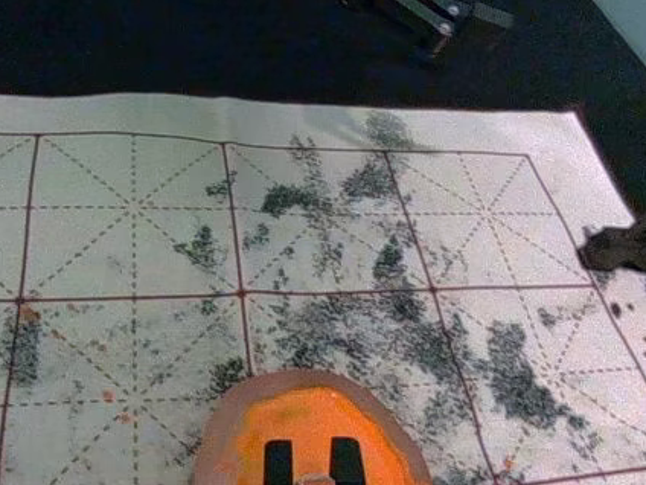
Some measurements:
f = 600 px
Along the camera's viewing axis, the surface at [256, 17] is 418 mm out.
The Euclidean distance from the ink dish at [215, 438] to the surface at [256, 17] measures 302 mm.
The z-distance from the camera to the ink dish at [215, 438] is 224 mm.
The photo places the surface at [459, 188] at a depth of 360 mm.
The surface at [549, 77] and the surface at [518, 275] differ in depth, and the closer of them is the surface at [518, 275].
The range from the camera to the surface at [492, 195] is 363 mm.
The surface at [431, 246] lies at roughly 327 mm from the camera.
